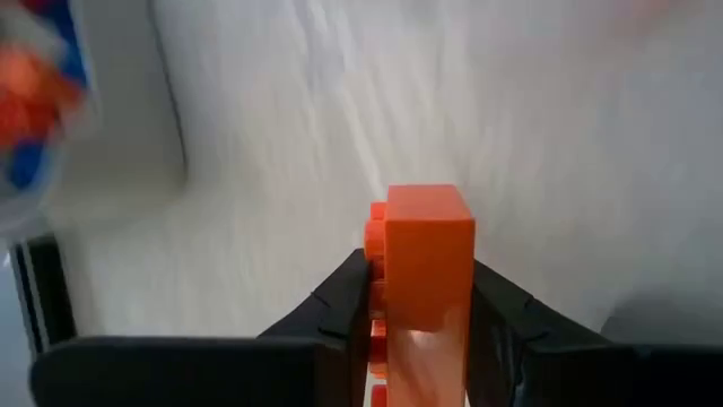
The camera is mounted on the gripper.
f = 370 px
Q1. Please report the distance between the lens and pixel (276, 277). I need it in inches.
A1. approximately 8.4 in

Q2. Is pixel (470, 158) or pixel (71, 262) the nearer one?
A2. pixel (470, 158)

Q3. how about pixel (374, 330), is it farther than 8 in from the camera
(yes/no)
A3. no

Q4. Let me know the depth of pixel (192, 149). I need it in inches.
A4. approximately 9.0 in

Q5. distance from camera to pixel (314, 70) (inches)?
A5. approximately 8.1 in

